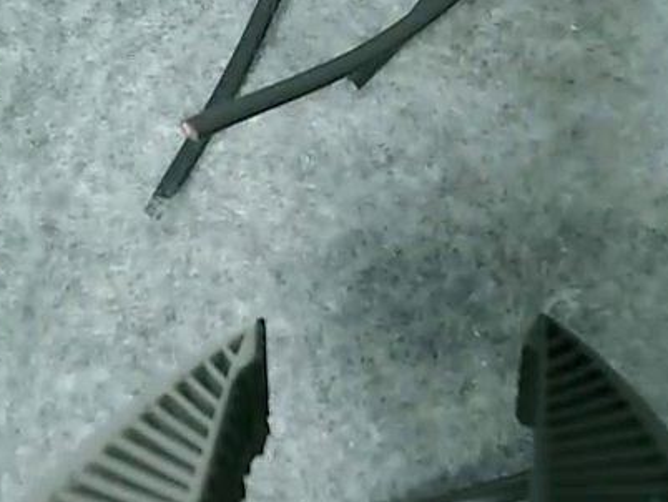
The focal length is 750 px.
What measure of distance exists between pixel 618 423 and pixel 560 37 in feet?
0.294

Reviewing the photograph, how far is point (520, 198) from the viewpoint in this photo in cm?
16.0

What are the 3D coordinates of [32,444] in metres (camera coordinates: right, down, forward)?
(-0.066, 0.042, 0.168)

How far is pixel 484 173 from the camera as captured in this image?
160 millimetres

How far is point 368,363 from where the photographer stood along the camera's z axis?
0.165 m

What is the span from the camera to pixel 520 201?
0.160m

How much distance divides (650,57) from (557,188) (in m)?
0.033

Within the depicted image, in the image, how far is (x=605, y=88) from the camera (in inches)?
6.20

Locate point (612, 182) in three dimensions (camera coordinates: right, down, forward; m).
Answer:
(0.059, -0.015, 0.159)

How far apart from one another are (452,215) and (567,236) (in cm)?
2.5

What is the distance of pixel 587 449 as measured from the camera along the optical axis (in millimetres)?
94

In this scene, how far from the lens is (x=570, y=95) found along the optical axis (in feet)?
0.518

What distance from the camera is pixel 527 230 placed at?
0.527ft

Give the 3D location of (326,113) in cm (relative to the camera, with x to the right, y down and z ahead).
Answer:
(-0.2, -2.9, 15.9)

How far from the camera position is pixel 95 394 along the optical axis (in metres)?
0.166

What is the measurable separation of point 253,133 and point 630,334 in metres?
0.091

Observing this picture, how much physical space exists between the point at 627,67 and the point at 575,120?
15 millimetres
